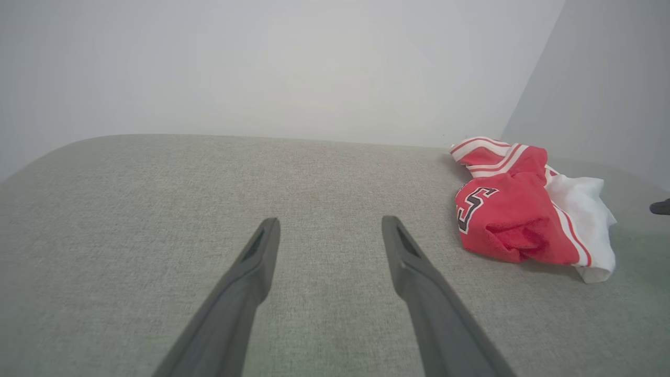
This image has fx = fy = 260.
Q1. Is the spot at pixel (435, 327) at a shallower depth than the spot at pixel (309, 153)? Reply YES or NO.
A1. YES.

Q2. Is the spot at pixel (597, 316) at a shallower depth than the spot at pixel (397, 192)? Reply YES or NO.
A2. YES.

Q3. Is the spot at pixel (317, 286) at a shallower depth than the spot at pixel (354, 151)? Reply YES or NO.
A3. YES.

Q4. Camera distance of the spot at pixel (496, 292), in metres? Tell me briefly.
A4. Looks like 0.21 m.

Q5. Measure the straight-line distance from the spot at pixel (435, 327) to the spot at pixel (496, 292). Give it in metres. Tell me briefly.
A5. ~0.19 m

